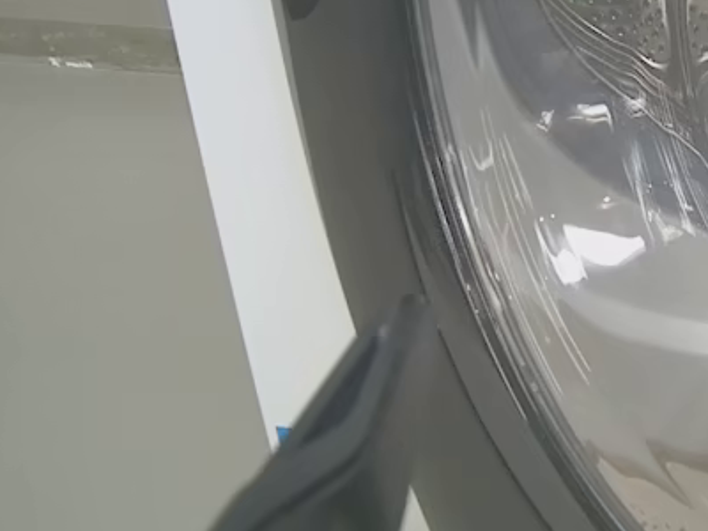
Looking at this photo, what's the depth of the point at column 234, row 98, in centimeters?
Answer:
Depth: 43.7 centimeters.
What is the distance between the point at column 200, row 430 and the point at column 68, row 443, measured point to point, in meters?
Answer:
roughly 0.093 meters
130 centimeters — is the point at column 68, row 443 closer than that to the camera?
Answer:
Yes.
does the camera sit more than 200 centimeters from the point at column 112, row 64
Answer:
No.
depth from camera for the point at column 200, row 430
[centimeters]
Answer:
Close to 74.5 centimeters.
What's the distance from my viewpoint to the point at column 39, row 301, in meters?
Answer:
That's 0.890 meters.
